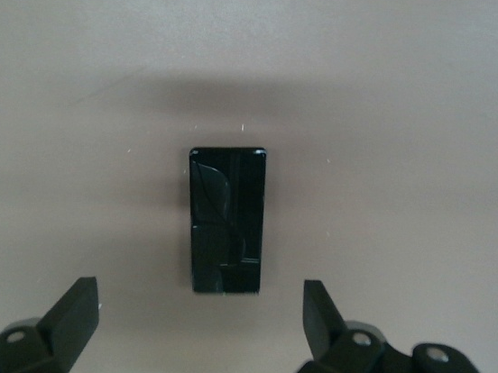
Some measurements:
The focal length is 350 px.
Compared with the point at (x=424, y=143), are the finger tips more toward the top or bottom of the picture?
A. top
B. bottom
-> B
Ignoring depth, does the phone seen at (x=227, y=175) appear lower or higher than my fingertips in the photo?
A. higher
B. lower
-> A
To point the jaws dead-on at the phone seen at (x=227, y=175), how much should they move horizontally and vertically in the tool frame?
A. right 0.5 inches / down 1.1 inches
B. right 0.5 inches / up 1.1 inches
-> B
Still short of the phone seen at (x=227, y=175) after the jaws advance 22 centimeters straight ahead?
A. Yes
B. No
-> B
